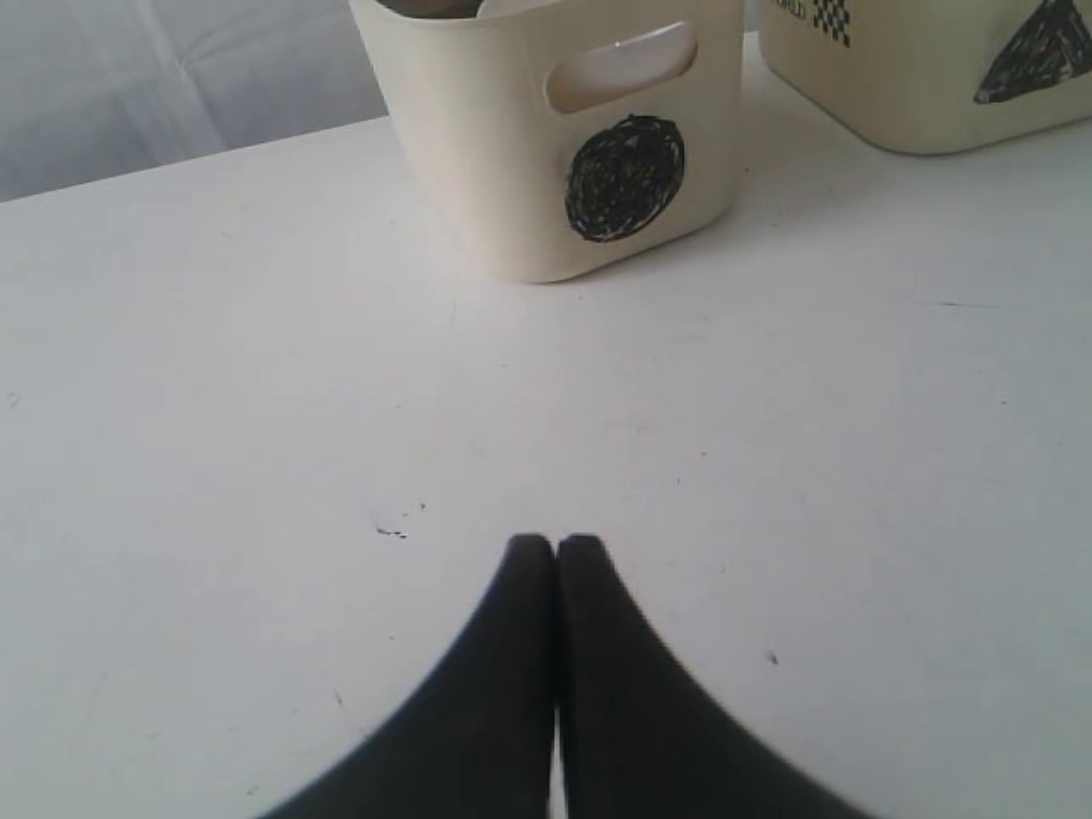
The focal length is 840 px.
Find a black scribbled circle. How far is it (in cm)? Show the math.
Position in the image: (627, 171)
Edges: (573, 228), (674, 127)
Size in the image = sqrt((674 - 573)^2 + (228 - 127)^2) = 143 px
True size ≈ 7.1 cm
Distance from the camera = focal length * true size / size in the image = 840 * 7.1 / 143 = 41.7 cm
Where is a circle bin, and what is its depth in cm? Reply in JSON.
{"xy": [567, 169], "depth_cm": 41.5}
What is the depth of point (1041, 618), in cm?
26.6
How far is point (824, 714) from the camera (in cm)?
25.3
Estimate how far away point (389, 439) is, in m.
0.391
